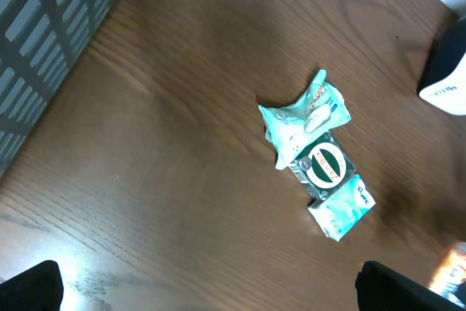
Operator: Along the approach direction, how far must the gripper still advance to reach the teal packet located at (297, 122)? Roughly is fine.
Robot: 27 centimetres.
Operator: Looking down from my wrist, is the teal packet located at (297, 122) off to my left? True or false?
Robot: False.
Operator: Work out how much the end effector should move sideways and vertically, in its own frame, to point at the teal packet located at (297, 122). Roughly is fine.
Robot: Right by 10 centimetres and down by 3 centimetres.
